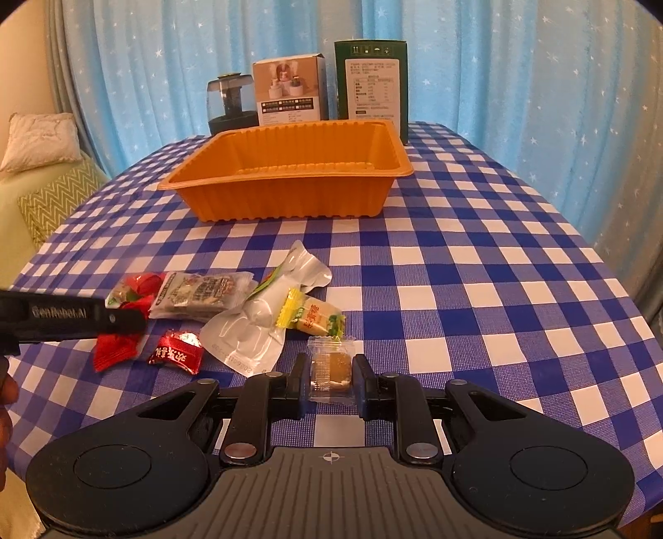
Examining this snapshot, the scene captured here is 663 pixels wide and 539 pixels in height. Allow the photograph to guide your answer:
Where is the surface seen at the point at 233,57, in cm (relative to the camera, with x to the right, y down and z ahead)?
(-30.7, -71.9, 74.1)

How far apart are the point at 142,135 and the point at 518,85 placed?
4.619 feet

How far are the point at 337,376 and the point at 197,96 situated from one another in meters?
1.140

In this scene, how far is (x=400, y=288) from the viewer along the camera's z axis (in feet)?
0.799

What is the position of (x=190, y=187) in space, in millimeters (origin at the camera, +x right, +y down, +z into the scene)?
(-152, -108, 299)

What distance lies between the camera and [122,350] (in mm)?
188

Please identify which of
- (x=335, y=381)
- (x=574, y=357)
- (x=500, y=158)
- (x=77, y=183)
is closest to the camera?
(x=335, y=381)

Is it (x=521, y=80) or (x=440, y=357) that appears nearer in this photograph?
(x=440, y=357)

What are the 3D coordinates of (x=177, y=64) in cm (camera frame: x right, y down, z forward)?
(-55.1, -79.9, 79.4)

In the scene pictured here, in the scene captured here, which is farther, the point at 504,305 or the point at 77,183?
the point at 77,183

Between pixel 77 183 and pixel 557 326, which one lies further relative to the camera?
pixel 77 183

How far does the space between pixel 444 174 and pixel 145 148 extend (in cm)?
127.8

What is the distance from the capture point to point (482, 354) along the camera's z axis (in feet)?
0.615

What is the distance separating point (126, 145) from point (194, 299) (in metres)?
1.372

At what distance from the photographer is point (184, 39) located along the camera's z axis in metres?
0.717

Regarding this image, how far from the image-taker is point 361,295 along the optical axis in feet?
0.787

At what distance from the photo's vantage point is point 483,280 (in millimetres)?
242

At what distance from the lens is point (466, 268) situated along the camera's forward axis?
255 millimetres

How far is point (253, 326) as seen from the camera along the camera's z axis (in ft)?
0.649

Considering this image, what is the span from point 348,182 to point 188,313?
18.9cm

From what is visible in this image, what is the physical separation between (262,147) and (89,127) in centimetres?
133.6

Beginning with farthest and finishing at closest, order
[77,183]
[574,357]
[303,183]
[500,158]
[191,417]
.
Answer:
[77,183], [500,158], [303,183], [574,357], [191,417]

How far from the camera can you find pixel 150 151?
1.099m
